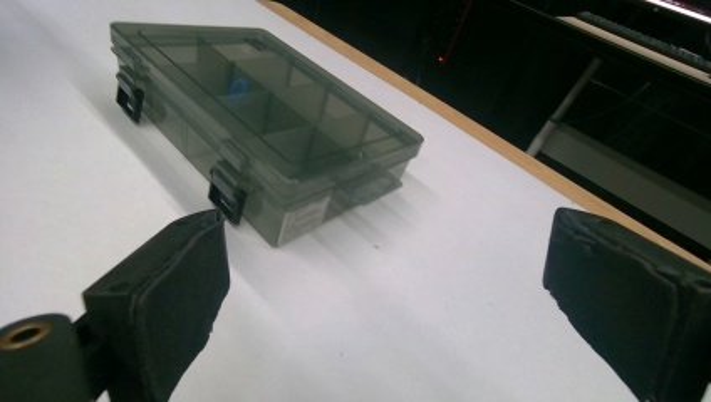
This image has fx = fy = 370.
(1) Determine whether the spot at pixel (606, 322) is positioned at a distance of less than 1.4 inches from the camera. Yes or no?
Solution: no
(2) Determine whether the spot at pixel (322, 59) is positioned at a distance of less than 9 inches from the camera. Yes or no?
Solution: no
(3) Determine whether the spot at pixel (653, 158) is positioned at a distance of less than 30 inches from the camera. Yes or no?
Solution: no
